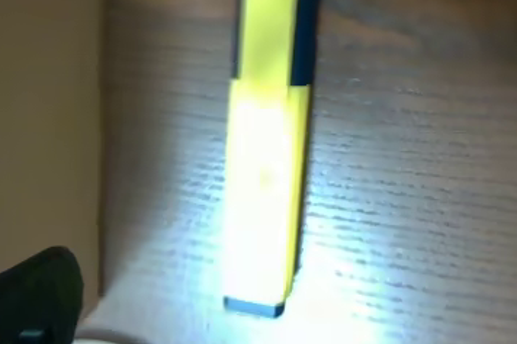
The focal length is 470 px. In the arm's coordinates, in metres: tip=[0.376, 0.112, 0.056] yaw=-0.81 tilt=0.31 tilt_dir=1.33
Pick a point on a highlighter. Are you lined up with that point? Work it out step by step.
Highlighter: pixel (265, 173)
Where the gripper would land: (336, 183)
Error right in the image: about -0.021 m
Error up in the image: about 0.007 m
Image right, in the arm's axes = (cos(yaw), sin(yaw)) = (cos(-0.81), sin(-0.81)) = (0.689, -0.724)
Image up, in the arm's axes = (-sin(yaw), cos(yaw)) = (0.724, 0.689)
Move = error right * image right + error up * image up = -0.021 * (0.689, -0.724) + 0.007 * (0.724, 0.689) = (-0.009, 0.020) m
Target = tip + move = (0.376, 0.112) + (-0.009, 0.020) = (0.367, 0.132) m
Length of the move = sqrt((-0.009)^2 + 0.020^2) = 0.022 m
Lined up (within 0.02 m)? 0.022 >= 0.02, so no
